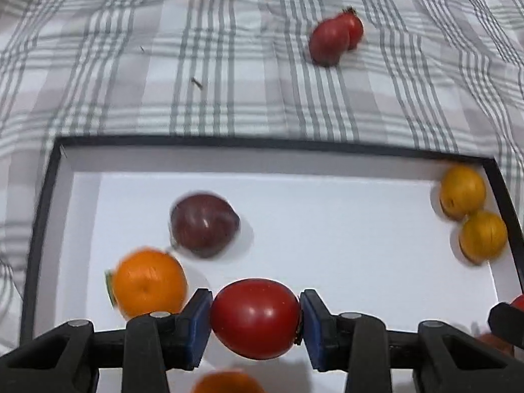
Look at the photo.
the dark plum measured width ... 4.1 centimetres.
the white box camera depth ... 27.7 centimetres.
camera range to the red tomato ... 12.7 centimetres.
